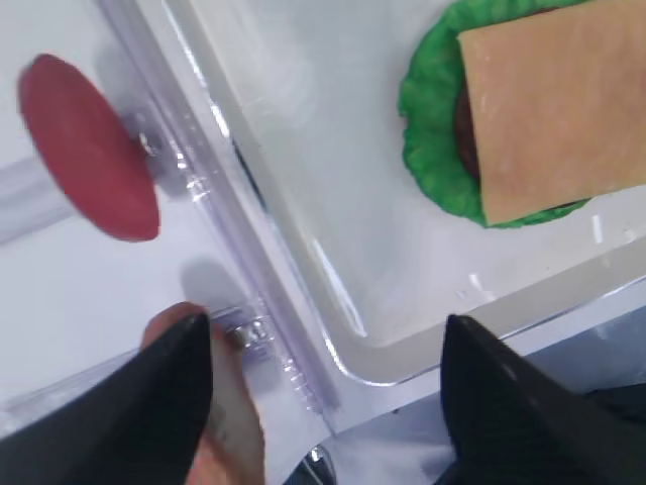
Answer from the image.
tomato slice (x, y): (89,147)
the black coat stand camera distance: Black coat stand not found.
